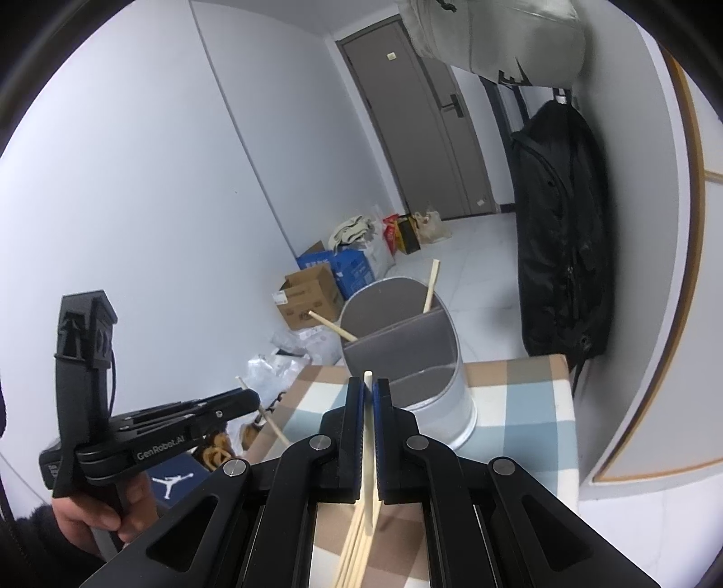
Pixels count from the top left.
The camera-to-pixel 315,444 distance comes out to 3 inches.
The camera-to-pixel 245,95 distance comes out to 42 inches.
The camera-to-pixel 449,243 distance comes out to 75 inches.
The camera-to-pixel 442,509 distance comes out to 2 inches.
